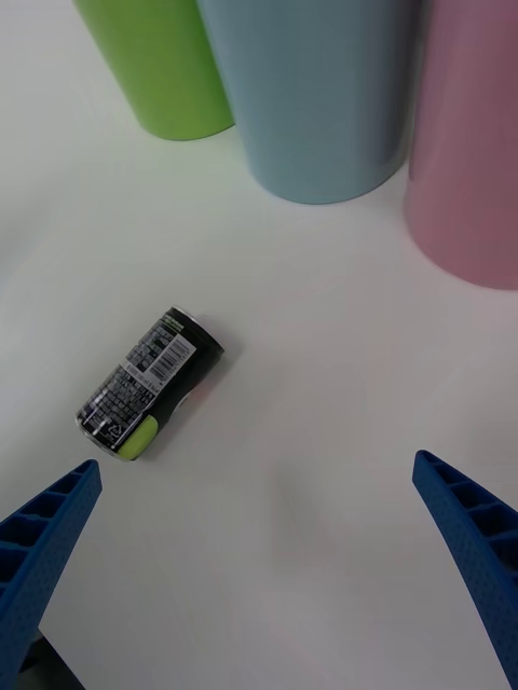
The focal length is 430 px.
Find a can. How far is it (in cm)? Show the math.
Location: (151, 383)
Edge pixels: (98, 445), (201, 327)
Apparent size = sqrt((201 - 98)^2 + (445 - 327)^2) = 157 px
Physical size: about 10.2 cm
Depth = focal length * physical size / apparent size = 430 * 10.2 / 157 = 27.9 cm
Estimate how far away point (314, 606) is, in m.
0.255
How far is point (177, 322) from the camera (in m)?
0.292
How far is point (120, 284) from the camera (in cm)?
37.9
